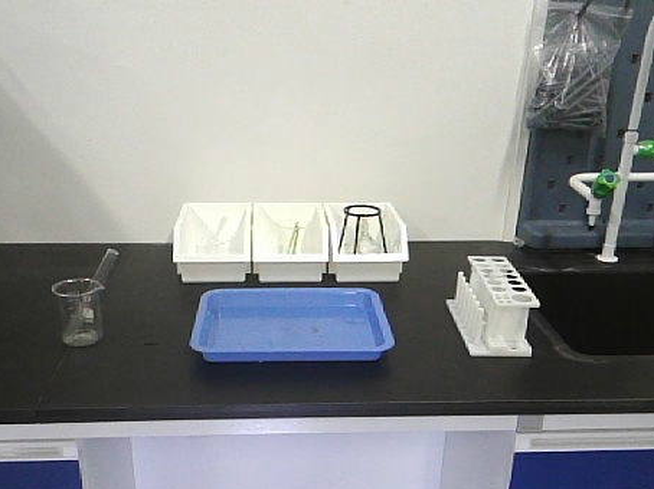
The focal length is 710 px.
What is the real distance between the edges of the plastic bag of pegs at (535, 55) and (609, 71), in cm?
16.2
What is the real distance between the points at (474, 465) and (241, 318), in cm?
50.6
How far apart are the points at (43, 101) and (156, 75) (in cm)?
25.8
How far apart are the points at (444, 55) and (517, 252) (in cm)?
46.9
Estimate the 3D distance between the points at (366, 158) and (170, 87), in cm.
46.1
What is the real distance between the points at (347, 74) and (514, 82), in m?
0.372
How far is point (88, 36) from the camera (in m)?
1.512
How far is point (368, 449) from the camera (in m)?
1.497
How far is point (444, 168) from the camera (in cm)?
161.8
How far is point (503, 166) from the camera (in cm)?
163.8
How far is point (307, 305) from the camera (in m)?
1.339
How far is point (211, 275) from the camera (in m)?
1.438
